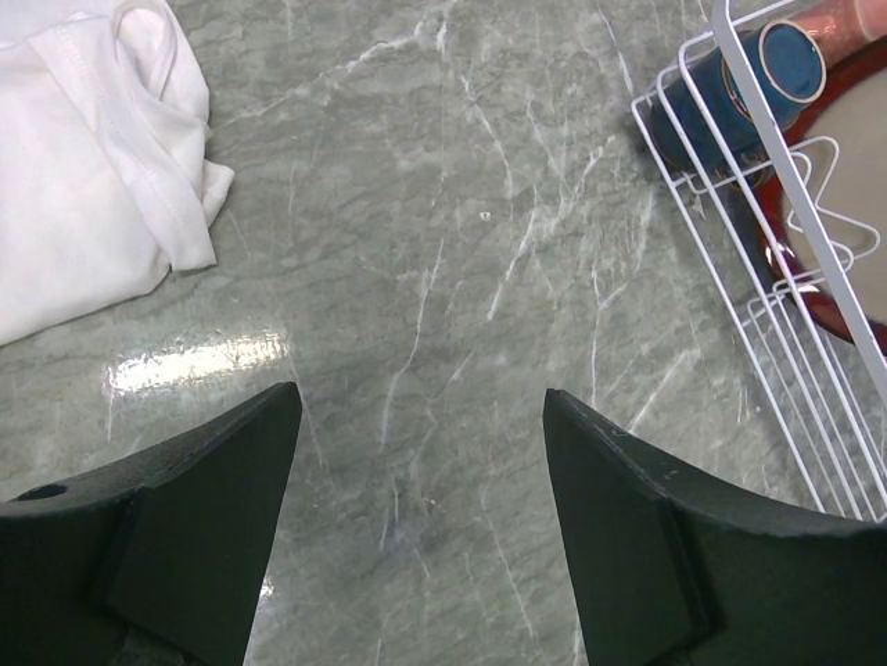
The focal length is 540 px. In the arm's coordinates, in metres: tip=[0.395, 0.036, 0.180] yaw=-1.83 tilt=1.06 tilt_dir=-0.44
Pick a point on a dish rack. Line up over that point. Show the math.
Dish rack: at (836, 458)
Going straight down, the gripper lands at: (339, 407)
Gap right in the picture ≈ 0.397 m
Gap up in the picture ≈ -0.032 m
Picture right, in the arm's axes = (cos(yaw), sin(yaw)) = (cos(-1.83), sin(-1.83)) = (-0.256, -0.967)
Picture up, in the arm's axes = (-sin(yaw), cos(yaw)) = (0.967, -0.256)
Move = gap right * picture right + gap up * picture up = 0.397 * (-0.256, -0.967) + (-0.032) * (0.967, -0.256) = (-0.133, -0.376) m
Goal = tip + move = (0.395, 0.036) + (-0.133, -0.376) = (0.262, -0.340) m
Length of the move = sqrt((-0.133)^2 + (-0.376)^2) = 0.399 m
Lined up already (within 0.02 m)? 0.399 >= 0.02, so no
